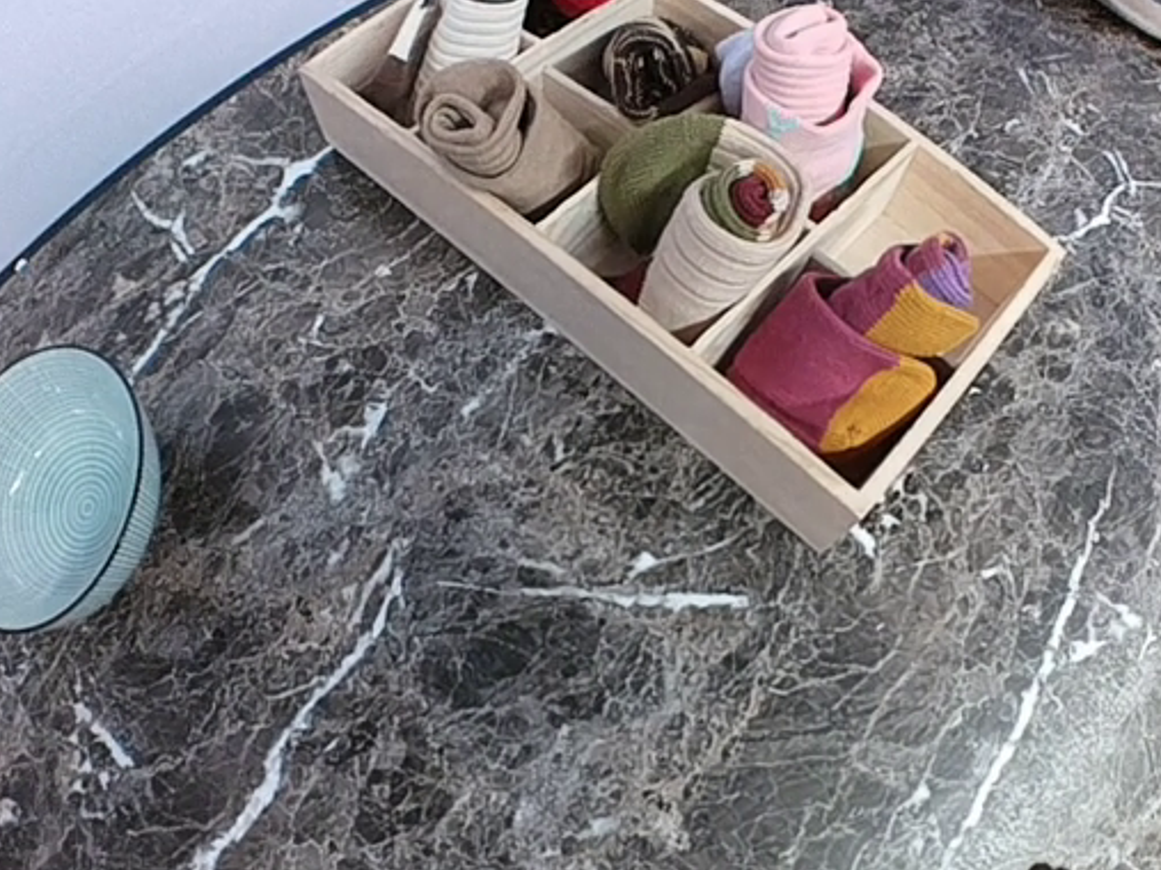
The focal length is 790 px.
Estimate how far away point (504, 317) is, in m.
0.319
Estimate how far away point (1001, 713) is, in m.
0.292
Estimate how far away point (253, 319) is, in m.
0.310
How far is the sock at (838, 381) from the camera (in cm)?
27.9
